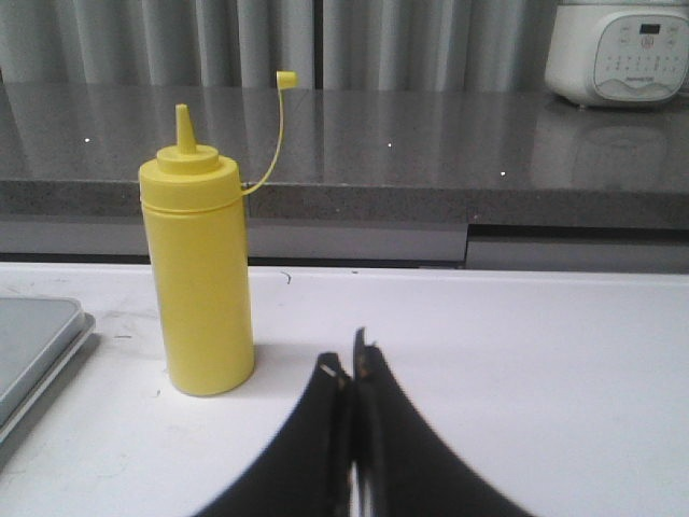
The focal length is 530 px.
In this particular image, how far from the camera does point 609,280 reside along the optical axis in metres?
0.55

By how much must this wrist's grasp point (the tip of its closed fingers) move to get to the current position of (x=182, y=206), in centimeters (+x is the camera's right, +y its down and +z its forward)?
(-9.9, -5.6, 20.3)

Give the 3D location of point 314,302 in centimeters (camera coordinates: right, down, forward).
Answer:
(-2.5, 5.4, 50.5)

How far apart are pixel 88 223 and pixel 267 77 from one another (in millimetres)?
659

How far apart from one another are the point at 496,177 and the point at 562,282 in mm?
127

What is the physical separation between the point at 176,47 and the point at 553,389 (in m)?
1.00

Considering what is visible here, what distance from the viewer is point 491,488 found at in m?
0.07

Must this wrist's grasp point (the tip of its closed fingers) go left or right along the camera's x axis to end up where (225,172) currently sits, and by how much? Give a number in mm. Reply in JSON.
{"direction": "left", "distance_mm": 75}

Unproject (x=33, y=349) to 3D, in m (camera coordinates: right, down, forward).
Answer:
(-0.213, 0.072, 0.371)

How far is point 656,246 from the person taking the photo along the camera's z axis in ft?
1.83

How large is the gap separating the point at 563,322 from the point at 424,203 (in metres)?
0.17

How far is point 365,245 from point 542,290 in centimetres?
18.3

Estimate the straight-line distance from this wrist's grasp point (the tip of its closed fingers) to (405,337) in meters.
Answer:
0.34

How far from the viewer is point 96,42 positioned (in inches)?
42.55

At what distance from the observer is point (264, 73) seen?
1110mm

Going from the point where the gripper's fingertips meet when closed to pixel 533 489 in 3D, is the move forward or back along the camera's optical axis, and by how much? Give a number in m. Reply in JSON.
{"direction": "forward", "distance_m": 0.197}

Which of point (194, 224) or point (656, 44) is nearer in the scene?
point (194, 224)

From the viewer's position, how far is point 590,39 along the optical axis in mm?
849

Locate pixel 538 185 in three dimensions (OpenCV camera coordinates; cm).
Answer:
(19.7, -6.0, 53.1)

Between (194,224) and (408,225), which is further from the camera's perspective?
(408,225)

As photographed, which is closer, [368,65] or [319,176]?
[319,176]

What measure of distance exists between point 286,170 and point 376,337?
0.22m

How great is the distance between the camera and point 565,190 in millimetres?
521

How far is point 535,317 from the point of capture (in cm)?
48.4

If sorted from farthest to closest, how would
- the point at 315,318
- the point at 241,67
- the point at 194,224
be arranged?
the point at 241,67, the point at 315,318, the point at 194,224

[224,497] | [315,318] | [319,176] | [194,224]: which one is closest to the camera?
[224,497]

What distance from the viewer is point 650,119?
844 mm
